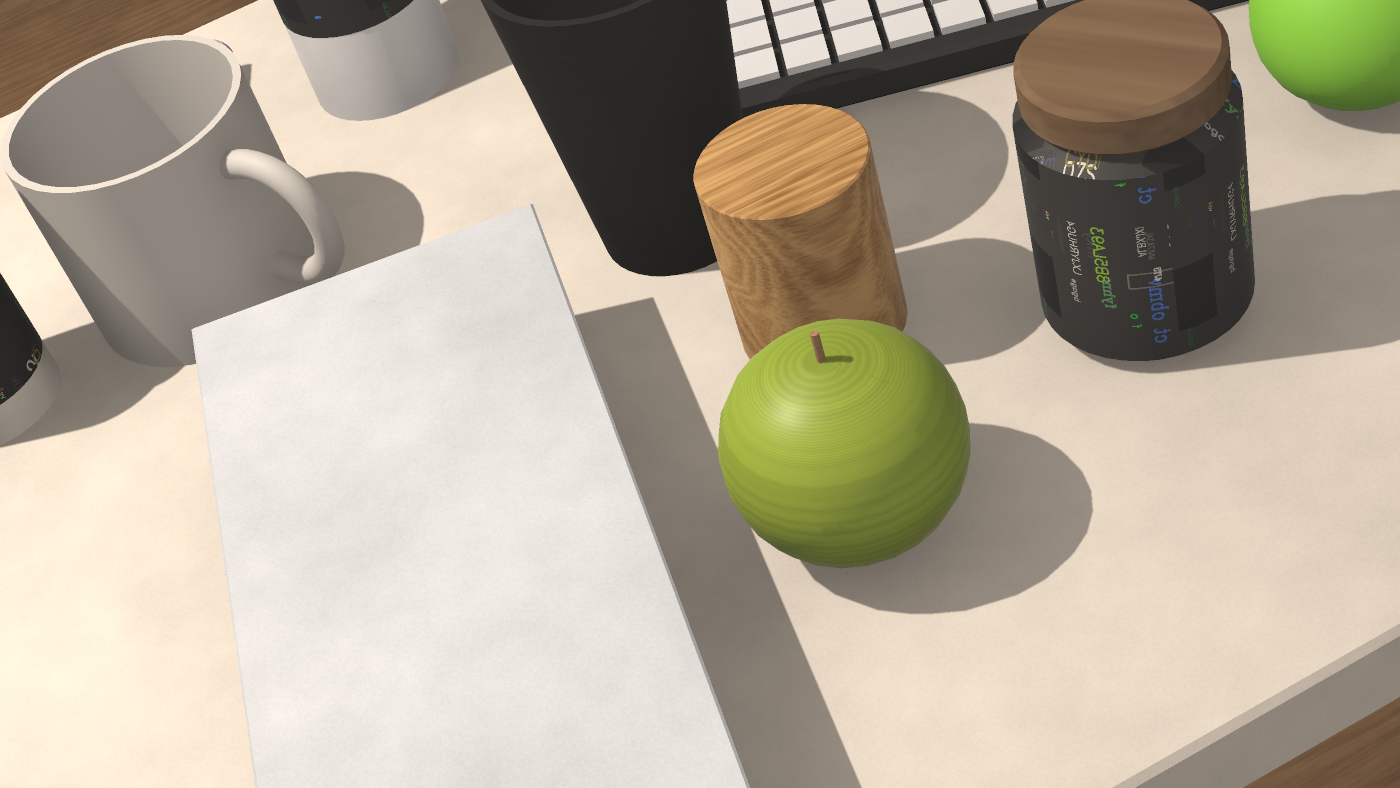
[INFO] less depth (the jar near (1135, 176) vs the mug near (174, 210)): jar
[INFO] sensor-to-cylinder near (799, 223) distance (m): 0.598
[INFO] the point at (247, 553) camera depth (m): 0.575
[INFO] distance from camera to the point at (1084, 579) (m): 0.563
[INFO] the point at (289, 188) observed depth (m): 0.675
